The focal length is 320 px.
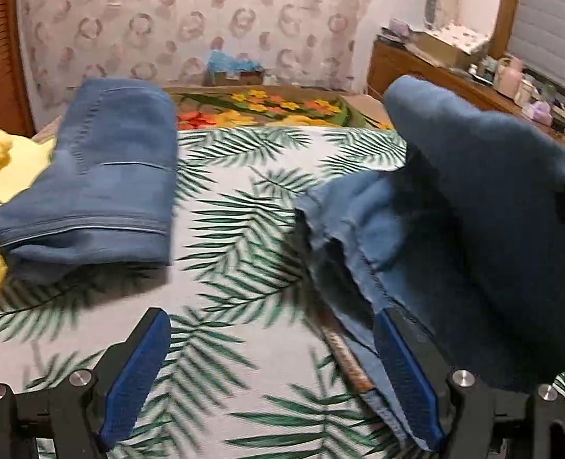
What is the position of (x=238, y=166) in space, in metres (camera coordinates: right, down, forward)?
(-0.049, -0.070, 0.354)

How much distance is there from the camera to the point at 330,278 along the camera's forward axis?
0.222 metres

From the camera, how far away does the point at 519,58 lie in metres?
1.309

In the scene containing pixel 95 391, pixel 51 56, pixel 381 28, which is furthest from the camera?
pixel 381 28

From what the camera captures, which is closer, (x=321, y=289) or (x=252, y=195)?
(x=321, y=289)

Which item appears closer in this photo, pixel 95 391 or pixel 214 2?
pixel 95 391

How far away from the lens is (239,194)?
316 mm

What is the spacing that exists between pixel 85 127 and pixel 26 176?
10.93 inches

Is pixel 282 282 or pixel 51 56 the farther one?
pixel 51 56

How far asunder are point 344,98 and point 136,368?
1486 mm

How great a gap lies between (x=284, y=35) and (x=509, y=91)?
136.5cm

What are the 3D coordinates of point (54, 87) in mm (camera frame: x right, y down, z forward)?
(-1424, -898, 1503)

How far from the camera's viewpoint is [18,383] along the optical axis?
0.139 m

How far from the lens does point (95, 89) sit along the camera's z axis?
0.301m

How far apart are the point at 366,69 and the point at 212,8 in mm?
1131

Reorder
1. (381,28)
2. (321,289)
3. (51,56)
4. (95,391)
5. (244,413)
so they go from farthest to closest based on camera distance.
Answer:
(381,28)
(51,56)
(321,289)
(244,413)
(95,391)

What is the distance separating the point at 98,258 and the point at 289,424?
6.26 inches

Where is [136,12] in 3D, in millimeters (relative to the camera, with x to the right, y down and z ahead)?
(-827, -1252, 1408)

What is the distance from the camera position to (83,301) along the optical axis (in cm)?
19.8

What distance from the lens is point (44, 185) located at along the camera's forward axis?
0.691 feet

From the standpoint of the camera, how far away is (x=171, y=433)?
14.6 cm

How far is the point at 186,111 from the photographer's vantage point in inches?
40.03

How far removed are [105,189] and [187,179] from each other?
113 mm
